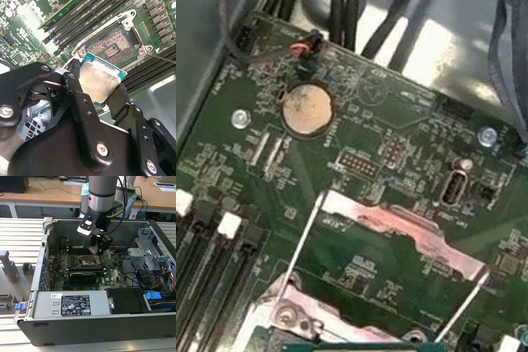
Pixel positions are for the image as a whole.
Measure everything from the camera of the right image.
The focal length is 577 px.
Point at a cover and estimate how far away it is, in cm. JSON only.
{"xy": [389, 225], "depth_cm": 23.3}
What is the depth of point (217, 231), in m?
0.231
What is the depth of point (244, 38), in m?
0.229
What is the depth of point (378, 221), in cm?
23.3
